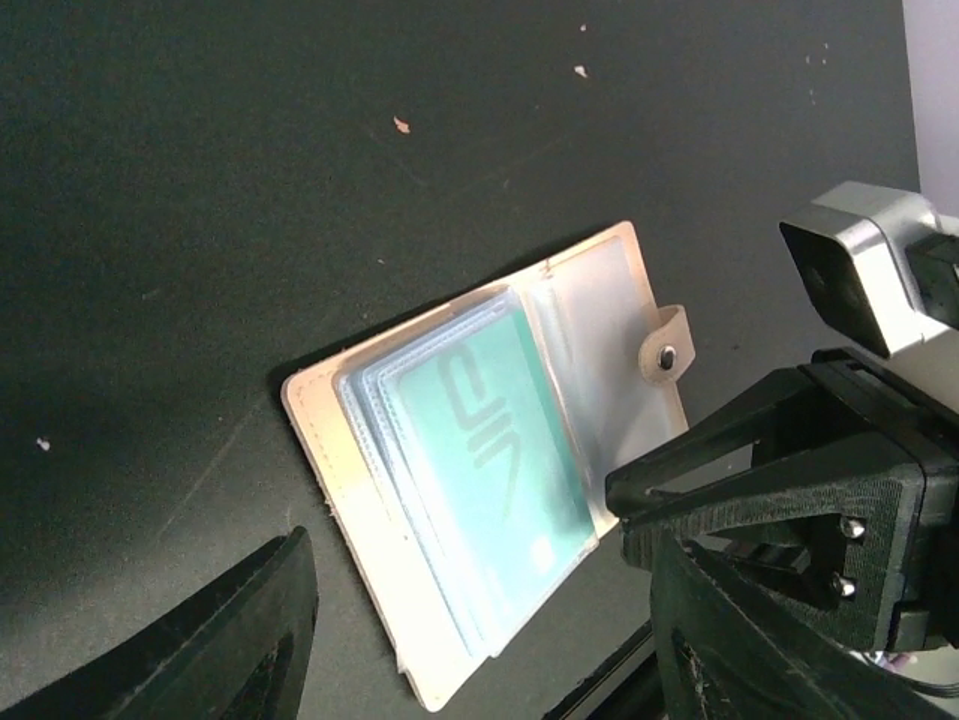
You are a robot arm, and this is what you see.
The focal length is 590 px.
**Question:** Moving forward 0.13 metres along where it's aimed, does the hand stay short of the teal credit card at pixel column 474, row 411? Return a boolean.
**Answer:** False

